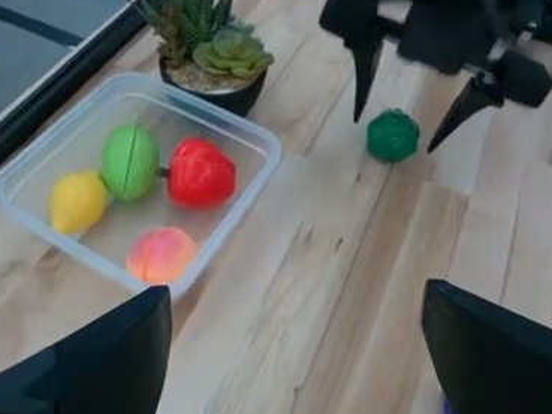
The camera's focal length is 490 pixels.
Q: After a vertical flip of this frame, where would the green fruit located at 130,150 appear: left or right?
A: left
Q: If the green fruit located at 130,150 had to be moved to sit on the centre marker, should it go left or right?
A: right
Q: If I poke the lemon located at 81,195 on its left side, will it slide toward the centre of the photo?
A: yes
